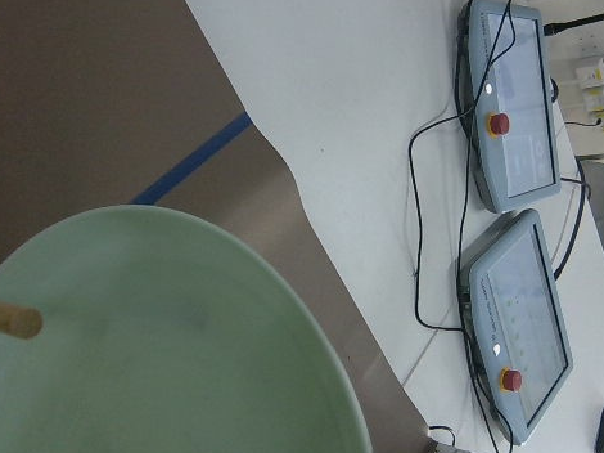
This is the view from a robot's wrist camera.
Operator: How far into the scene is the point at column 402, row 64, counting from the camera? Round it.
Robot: 72 centimeters
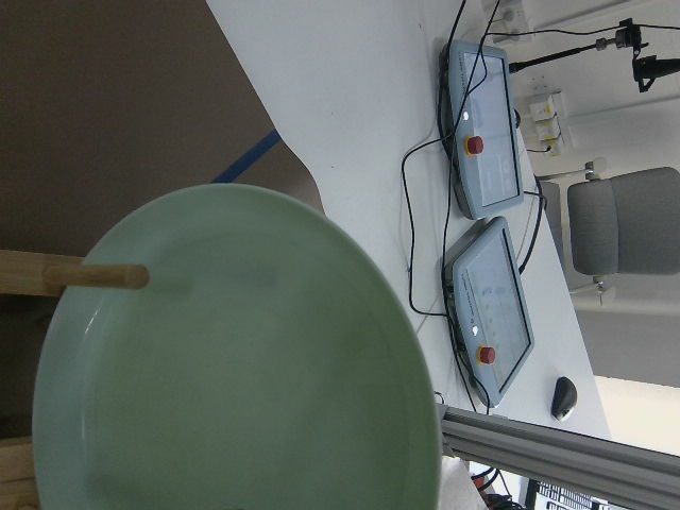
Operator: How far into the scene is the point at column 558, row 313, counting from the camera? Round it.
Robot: 122 centimeters
